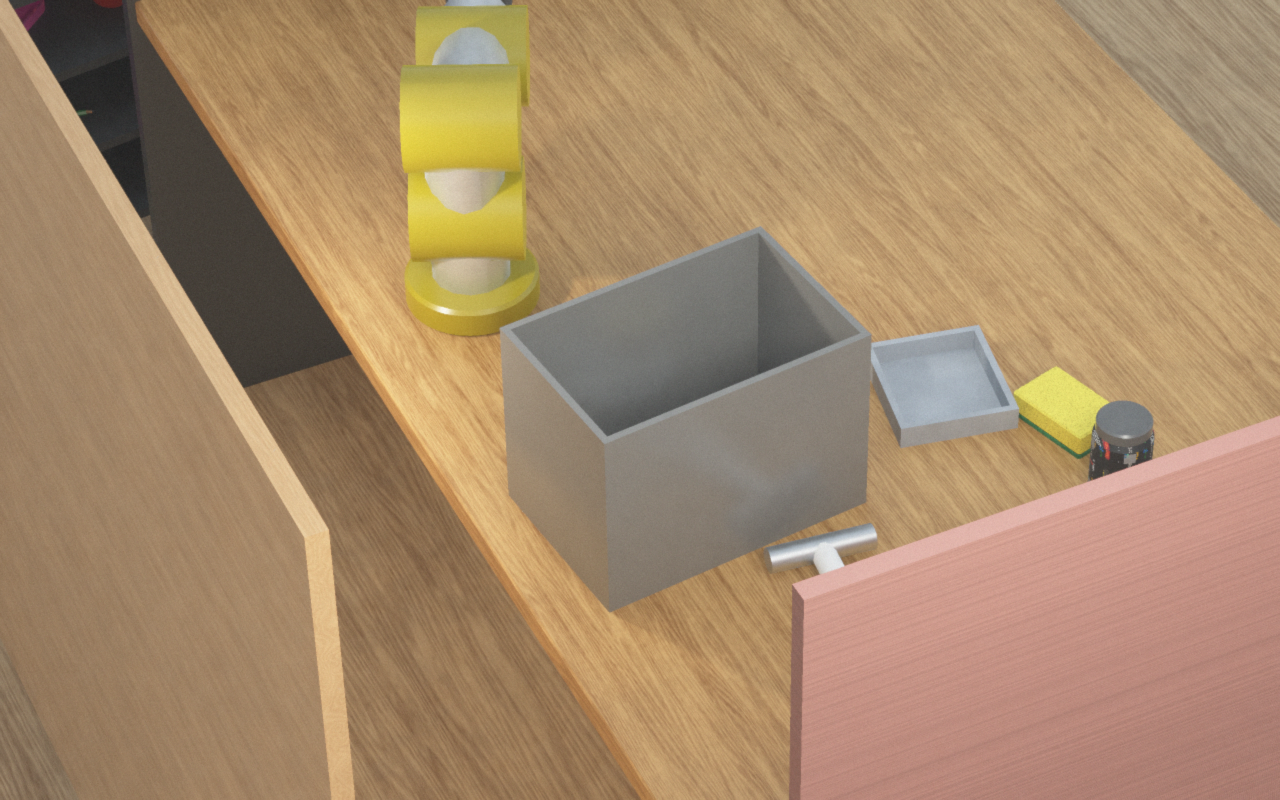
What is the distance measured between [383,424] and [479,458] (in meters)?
1.023

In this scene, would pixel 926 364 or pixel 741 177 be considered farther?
pixel 741 177

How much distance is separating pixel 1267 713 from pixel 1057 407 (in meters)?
0.625

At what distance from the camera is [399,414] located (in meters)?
3.830

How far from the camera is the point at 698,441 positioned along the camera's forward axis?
11.524 ft

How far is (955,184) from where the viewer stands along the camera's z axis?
4093 millimetres

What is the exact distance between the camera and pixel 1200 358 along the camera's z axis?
3862 millimetres

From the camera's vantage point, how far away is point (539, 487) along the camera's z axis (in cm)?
363.4

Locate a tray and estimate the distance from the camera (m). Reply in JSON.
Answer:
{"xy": [941, 386], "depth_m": 3.830}

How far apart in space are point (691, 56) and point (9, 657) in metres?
1.102

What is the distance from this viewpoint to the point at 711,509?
358.0 centimetres

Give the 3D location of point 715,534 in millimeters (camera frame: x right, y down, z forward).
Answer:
(74, 132, 3605)

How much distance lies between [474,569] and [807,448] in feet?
3.409

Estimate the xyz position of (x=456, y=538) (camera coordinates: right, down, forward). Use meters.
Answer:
(-0.229, 0.173, 4.605)

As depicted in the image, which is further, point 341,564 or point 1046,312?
point 341,564

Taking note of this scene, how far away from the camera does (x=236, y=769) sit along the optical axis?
10.947 feet

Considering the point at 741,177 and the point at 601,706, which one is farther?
the point at 741,177

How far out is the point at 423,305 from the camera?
390.1cm
